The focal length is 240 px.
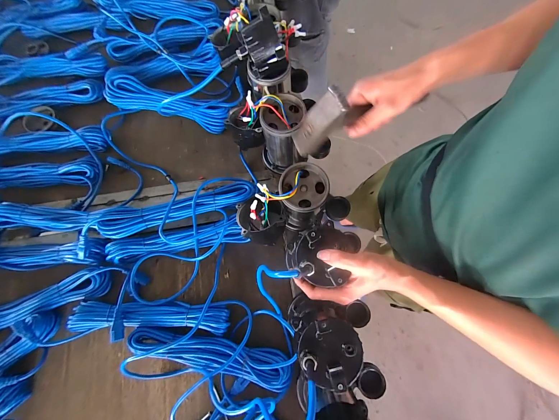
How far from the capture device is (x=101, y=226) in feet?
1.67

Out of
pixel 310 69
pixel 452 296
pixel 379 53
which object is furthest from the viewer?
pixel 379 53

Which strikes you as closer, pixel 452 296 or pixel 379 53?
pixel 452 296

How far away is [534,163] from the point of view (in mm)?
224

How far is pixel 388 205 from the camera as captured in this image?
477 millimetres

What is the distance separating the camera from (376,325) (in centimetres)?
123.4

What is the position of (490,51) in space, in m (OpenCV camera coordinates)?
(0.276, -0.207, 0.309)

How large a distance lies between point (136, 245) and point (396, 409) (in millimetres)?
1393

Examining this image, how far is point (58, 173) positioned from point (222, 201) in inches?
18.22

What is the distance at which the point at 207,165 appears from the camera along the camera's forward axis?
64.4cm

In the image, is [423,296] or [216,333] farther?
[216,333]

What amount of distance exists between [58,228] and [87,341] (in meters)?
0.28

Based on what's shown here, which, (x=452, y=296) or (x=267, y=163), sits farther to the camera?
(x=267, y=163)

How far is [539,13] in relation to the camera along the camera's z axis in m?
0.29

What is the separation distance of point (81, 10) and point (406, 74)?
1.06m

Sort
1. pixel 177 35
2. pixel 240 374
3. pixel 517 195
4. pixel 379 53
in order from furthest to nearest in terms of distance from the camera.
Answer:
pixel 379 53
pixel 177 35
pixel 240 374
pixel 517 195

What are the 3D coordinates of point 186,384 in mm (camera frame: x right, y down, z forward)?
(-204, 386, 523)

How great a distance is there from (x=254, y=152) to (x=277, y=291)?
36.7cm

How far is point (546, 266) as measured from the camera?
23.2cm

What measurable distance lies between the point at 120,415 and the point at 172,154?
0.62 meters

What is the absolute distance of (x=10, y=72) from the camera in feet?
2.36

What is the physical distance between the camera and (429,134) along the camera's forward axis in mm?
1336

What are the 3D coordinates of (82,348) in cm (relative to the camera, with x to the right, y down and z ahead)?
(-46.7, 32.9, 56.1)
